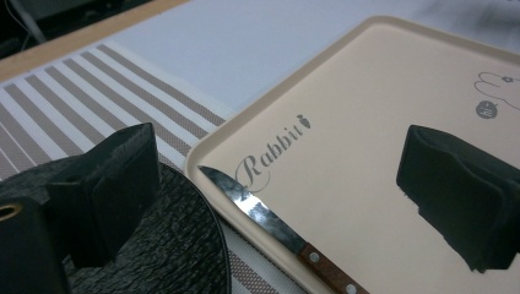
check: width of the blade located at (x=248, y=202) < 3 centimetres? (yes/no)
yes
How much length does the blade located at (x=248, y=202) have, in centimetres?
9.8 centimetres
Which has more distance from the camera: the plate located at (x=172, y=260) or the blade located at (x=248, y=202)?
the blade
